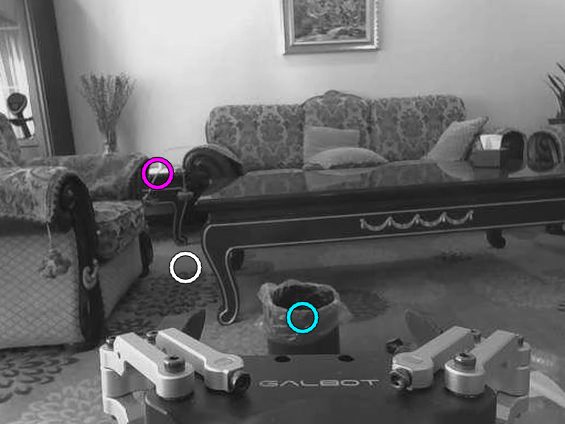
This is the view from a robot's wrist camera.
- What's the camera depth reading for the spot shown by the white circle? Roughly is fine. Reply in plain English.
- The distance from the camera to the spot shown by the white circle is 8 feet.
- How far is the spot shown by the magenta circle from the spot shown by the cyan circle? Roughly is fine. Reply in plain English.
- The direct distance between the spot shown by the magenta circle and the spot shown by the cyan circle works out to 7 feet.
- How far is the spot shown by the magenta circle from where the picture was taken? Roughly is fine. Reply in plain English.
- Measured from the camera, the spot shown by the magenta circle is 9 feet away.
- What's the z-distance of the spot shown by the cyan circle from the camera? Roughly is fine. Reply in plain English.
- The camera depth at the spot shown by the cyan circle is 4 feet.
